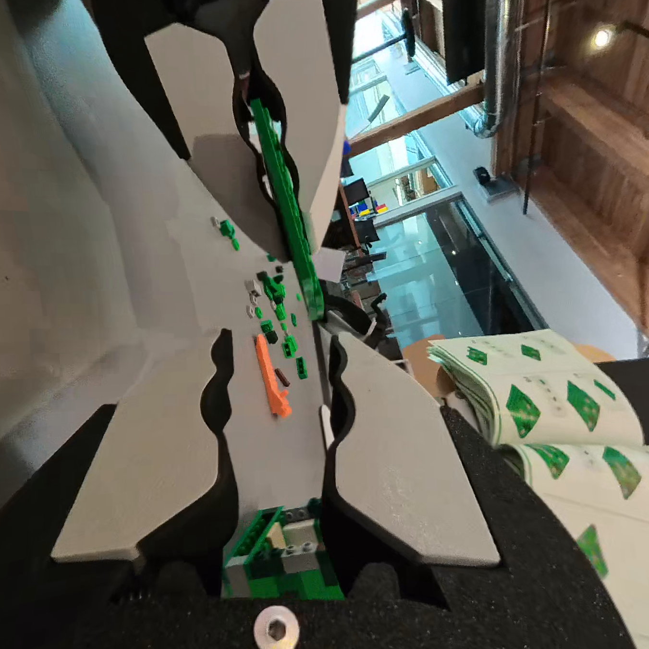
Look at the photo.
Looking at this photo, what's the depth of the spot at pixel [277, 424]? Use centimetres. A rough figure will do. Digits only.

31

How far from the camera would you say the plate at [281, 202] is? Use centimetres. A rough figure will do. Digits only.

13

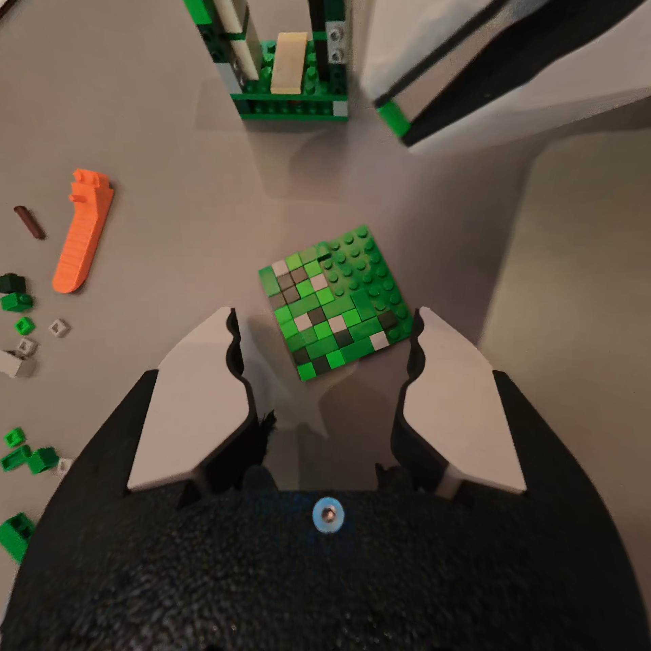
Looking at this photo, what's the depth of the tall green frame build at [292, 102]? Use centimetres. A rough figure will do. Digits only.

16

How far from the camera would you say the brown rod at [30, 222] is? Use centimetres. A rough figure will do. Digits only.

17

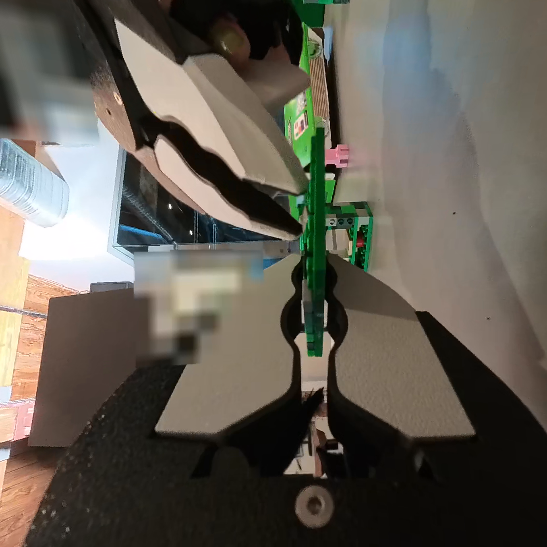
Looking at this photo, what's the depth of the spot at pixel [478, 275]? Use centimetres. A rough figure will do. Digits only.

11

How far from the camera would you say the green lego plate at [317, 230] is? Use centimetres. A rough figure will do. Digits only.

9

